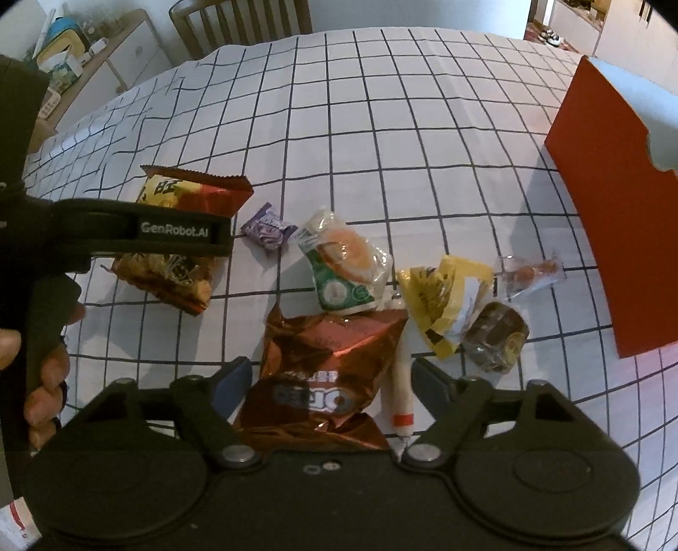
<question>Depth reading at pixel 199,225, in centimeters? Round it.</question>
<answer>15</answer>
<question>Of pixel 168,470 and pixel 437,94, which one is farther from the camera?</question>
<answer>pixel 437,94</answer>
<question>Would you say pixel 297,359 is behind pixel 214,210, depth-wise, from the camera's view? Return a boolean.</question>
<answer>false</answer>
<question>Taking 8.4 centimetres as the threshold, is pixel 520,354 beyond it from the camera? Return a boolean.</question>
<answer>true</answer>
